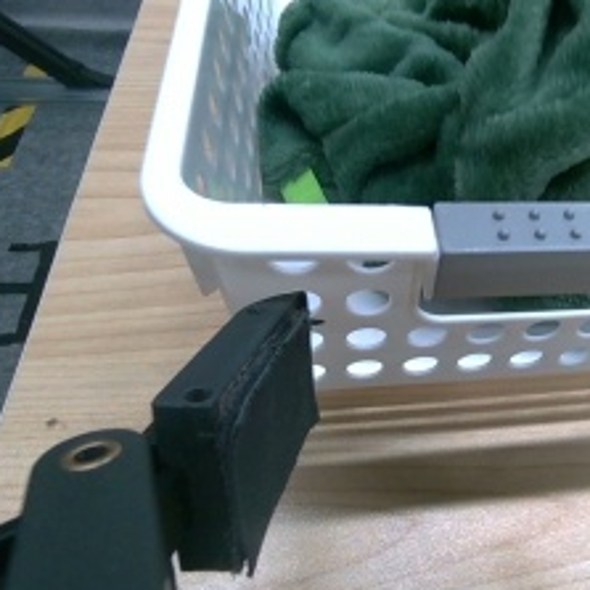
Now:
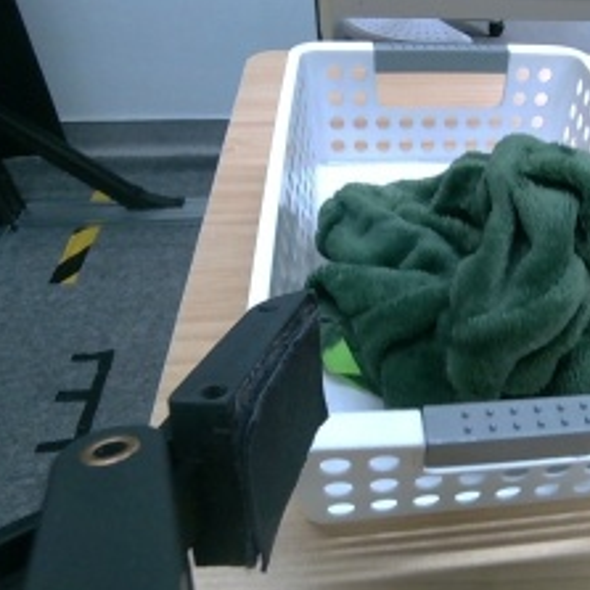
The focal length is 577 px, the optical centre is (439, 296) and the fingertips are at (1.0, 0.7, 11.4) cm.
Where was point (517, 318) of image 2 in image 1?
[558, 111]
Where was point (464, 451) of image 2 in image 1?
[495, 266]
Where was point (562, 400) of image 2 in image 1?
out of view
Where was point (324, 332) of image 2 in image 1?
[285, 163]
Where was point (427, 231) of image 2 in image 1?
[421, 37]
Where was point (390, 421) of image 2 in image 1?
[385, 221]
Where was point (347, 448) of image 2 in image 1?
[323, 254]
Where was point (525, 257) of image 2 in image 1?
[569, 35]
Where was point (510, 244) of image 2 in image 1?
[545, 22]
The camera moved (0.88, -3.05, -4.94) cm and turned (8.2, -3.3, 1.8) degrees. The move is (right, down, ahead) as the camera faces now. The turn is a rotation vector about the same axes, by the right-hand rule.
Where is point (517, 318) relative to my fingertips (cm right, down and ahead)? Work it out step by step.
Same point in image 1: (558, 111)
Lens distortion: small
With the camera's turn undone = (558, 111) rotated by (-8.2, 3.3, -1.8) degrees = (584, 193)
Disparity in y = 193 − 318 = -125 px
Pixels from centre = 193 − 296 = -103 px
Depth = (focal length × move down − pixels from centre × move ahead) ÷ disparity = (577 × (-3.05) − (-103) × (-4.94)) ÷ (-125) = (-1759.85 − 508.82) ÷ (-125) = -2268.67 ÷ (-125) = 18.1 cm
Right of the camera = (x − centre x) × depth ÷ focal length = (517 − 439) × 18.1 ÷ 577 = 2.4 cm
Down from the camera = (y − centre y) × depth ÷ focal length = (318 − 296) × 18.1 ÷ 577 = 0.7 cm
From the fingertips = (right, down, depth) − fingertips = (2.4, 0.7, 18.1) − (1.0, 0.7, 11.4) = (1.4, 0.0, 6.7) cm
If I closed now, would that point be between the fingertips? no
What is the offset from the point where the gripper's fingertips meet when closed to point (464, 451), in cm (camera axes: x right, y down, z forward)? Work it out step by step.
Same point in image 1: (495, 266)
Lens distortion: small
With the camera's turn undone = (495, 266) rotated by (-8.2, 3.3, -1.8) degrees = (529, 347)
Disparity in y = 347 − 451 = -104 px
Pixels from centre = 347 − 296 = 51 px
Depth = (focal length × move down − pixels from centre × move ahead) ÷ disparity = (577 × (-3.05) − 51 × (-4.94)) ÷ (-104) = (-1759.85 − (-251.94)) ÷ (-104) = -1507.91 ÷ (-104) = 14.5 cm
Right of the camera = (x − centre x) × depth ÷ focal length = (464 − 439) × 14.5 ÷ 577 = 0.6 cm
Down from the camera = (y − centre y) × depth ÷ focal length = (451 − 296) × 14.5 ÷ 577 = 3.9 cm
From the fingertips = (right, down, depth) − fingertips = (0.6, 3.9, 14.5) − (1.0, 0.7, 11.4) = (-0.4, 3.2, 3.1) cm
If I closed now, would that point be between the fingertips? no
